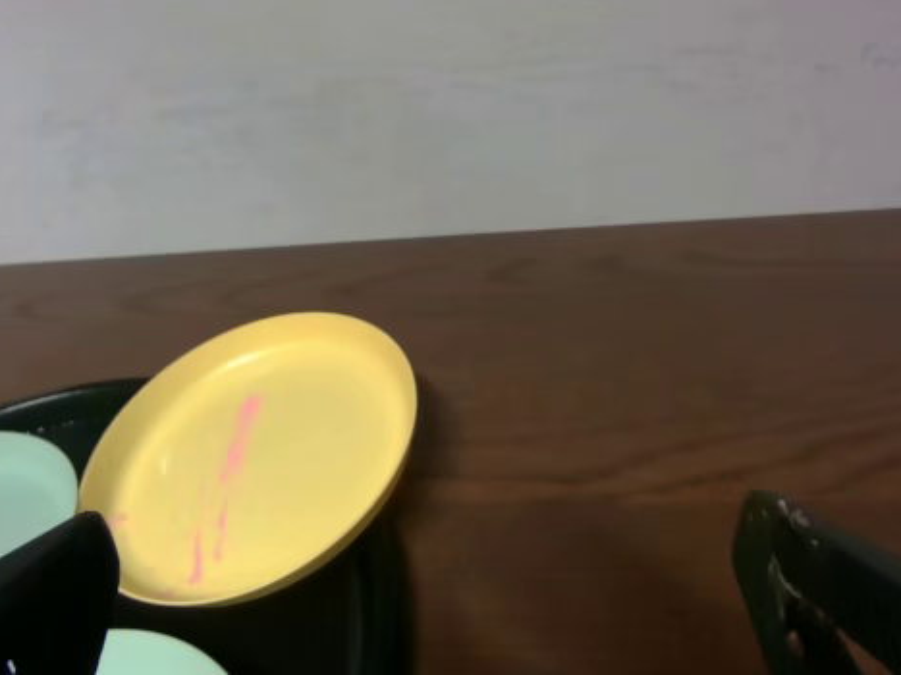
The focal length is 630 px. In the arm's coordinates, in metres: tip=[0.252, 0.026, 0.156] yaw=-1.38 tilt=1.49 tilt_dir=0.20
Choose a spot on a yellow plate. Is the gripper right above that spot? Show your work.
Yellow plate: pixel (259, 454)
Spot straight below the gripper: below the image
Error right in the image ≈ -0.101 m
Error up in the image ≈ 0.202 m
Image right, in the arm's axes = (cos(yaw), sin(yaw)) = (cos(-1.38), sin(-1.38)) = (0.190, -0.982)
Image up, in the arm's axes = (-sin(yaw), cos(yaw)) = (0.982, 0.190)
Move = error right × image right + error up × image up = -0.101 × (0.190, -0.982) + 0.202 × (0.982, 0.190) = (0.179, 0.138) m
Target = tip + move = (0.252, 0.026) + (0.179, 0.138) = (0.431, 0.164) m
Length of the move = √(0.179² + 0.138²) = 0.226 m
Lined up (within 0.02 m)? 0.226 ≥ 0.02, so no
